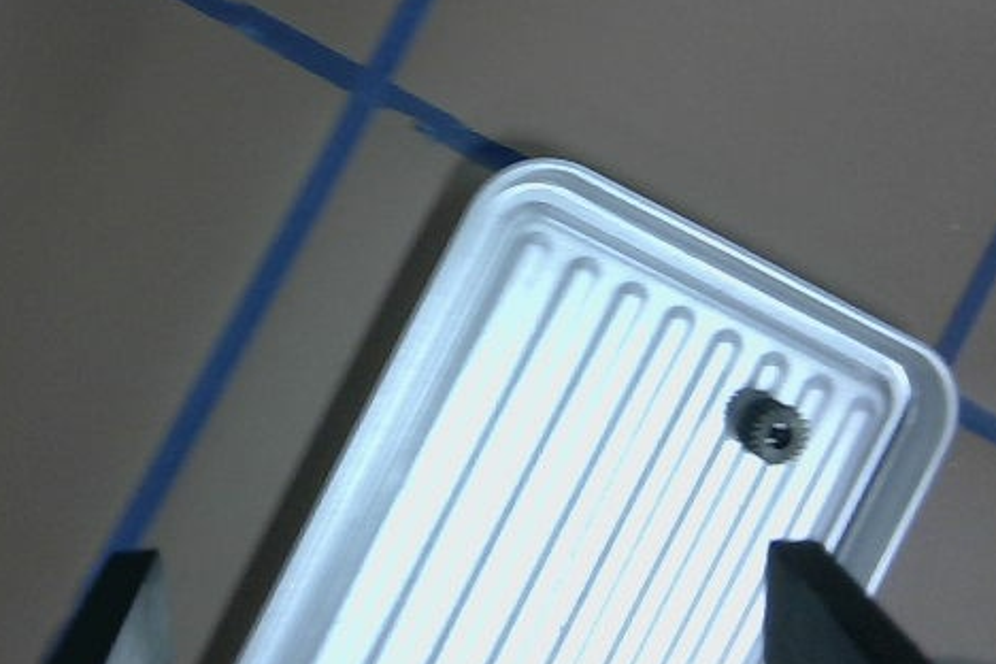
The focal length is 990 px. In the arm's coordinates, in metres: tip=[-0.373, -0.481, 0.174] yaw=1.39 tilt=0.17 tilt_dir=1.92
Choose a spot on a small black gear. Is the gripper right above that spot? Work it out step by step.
Small black gear: at (771, 426)
Going straight down, the gripper lands at: (342, 368)
Error right in the picture ≈ 0.157 m
Error up in the picture ≈ -0.028 m
Picture right, in the arm's axes = (cos(yaw), sin(yaw)) = (cos(1.39), sin(1.39)) = (0.180, 0.984)
Picture up, in the arm's axes = (-sin(yaw), cos(yaw)) = (-0.984, 0.180)
Move = error right · picture right + error up · picture up = 0.157 · (0.180, 0.984) + (-0.028) · (-0.984, 0.180) = (0.056, 0.149) m
Target = tip + move = (-0.373, -0.481) + (0.056, 0.149) = (-0.317, -0.332) m
Distance to move = √(0.056² + 0.149²) = 0.159 m
Lined up (within 0.02 m)? 0.159 ≥ 0.02, so no
